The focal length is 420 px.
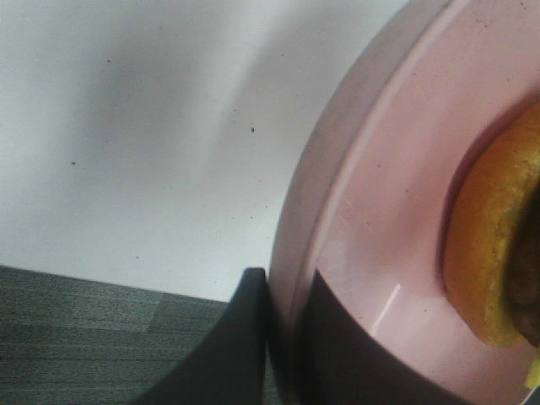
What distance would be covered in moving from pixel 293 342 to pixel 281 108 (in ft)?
0.467

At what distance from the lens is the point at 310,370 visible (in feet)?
0.238

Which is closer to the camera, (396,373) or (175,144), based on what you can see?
(396,373)

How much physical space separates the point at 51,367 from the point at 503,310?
1147mm

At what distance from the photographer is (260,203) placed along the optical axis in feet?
0.730

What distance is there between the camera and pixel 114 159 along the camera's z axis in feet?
0.569

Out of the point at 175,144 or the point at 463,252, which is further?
the point at 175,144

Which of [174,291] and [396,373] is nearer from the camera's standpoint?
[396,373]

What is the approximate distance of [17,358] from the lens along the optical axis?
980 millimetres

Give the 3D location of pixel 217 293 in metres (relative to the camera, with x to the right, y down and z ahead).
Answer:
(-0.028, 0.057, 0.226)

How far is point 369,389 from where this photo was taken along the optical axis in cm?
6.5

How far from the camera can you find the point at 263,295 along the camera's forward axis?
10.0 centimetres

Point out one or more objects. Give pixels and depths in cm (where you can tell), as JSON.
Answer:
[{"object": "burger", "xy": [498, 245], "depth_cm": 14.8}, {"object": "pink plate", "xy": [370, 194]}]

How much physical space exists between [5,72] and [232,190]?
0.105m

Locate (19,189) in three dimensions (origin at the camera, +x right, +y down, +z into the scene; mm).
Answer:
(-93, 1, 159)

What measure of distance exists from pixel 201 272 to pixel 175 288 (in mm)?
15

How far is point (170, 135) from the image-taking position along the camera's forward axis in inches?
7.21

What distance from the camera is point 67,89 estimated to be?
0.157 meters
